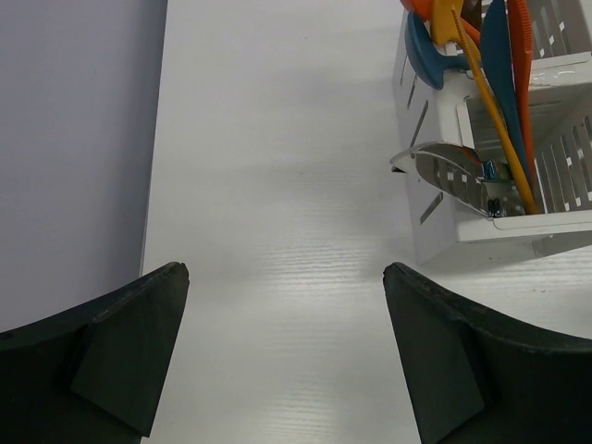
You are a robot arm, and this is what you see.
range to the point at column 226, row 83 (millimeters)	383
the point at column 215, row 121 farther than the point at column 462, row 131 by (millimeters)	170
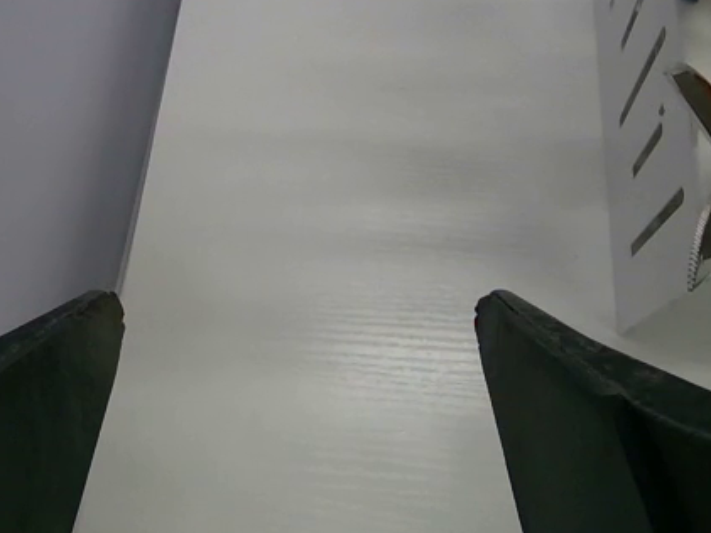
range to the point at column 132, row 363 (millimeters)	356
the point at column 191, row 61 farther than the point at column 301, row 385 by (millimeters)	54
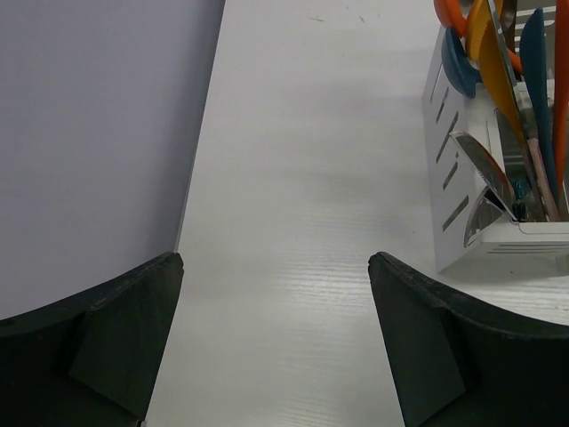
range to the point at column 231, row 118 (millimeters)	405
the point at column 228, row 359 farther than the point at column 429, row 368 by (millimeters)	241
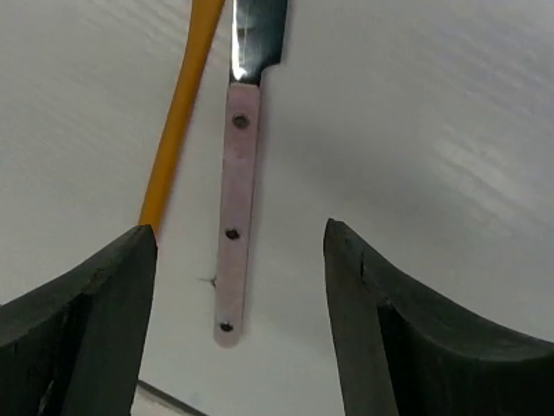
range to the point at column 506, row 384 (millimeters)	47
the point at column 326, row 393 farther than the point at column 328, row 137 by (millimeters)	61
